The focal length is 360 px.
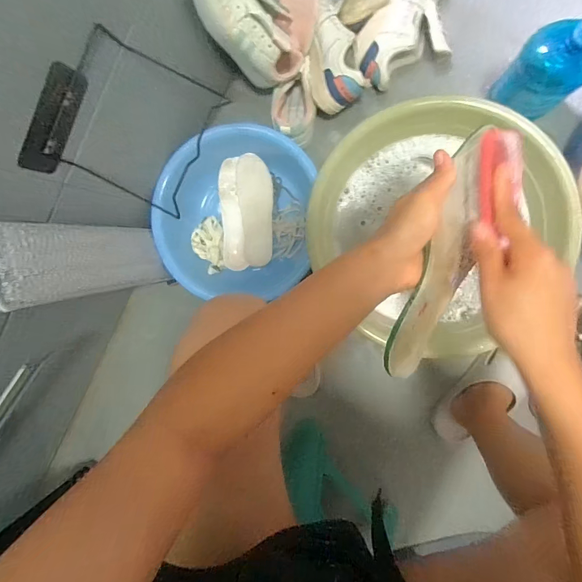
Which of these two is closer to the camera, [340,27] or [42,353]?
[340,27]

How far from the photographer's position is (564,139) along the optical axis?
64.1 cm

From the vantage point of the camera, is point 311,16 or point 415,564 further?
point 311,16

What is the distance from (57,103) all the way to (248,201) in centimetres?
35.7

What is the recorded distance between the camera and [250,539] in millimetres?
386

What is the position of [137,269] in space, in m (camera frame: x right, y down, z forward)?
(-0.266, -0.040, 0.633)

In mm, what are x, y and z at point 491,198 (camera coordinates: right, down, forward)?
(168, -78, 292)

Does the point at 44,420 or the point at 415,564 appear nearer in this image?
the point at 415,564

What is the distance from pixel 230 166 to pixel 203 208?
0.11m

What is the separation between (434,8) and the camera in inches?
23.66

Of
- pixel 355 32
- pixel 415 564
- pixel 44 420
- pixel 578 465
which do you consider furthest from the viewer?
pixel 44 420

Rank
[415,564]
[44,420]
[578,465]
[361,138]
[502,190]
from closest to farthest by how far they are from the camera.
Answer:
[578,465] → [502,190] → [415,564] → [361,138] → [44,420]

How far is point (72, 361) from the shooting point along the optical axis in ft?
2.43

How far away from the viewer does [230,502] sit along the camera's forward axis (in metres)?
0.37

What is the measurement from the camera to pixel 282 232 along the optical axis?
28.86 inches

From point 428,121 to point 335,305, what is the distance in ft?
1.40

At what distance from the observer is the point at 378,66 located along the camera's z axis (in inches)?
25.02

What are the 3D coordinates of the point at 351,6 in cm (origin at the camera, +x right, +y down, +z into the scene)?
(10.9, -51.0, 61.0)

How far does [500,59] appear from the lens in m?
0.64

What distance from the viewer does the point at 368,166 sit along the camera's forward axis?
628 mm

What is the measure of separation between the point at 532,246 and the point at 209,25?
56.9 cm

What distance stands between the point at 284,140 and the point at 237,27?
188 mm

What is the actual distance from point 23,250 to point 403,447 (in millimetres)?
752
